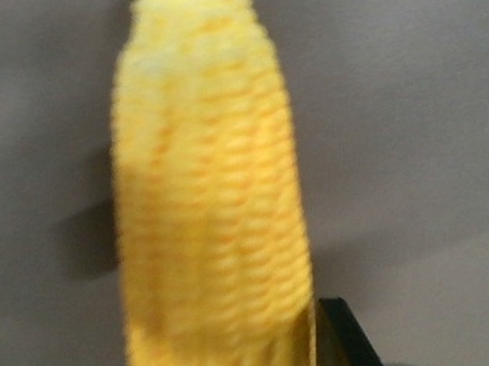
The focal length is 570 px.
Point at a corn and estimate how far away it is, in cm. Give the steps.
Pixel: (210, 223)
Opposite edges: (115, 184), (296, 171)
Apparent size = sqrt((296 - 115)**2 + (184 - 171)**2) = 181 px
Real size ~ 4.3 cm
Distance from the camera = focal length * real size / apparent size = 570 * 4.3 / 181 = 13.5 cm
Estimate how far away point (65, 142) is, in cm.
15.0
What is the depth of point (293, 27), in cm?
14.3
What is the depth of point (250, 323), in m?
0.13
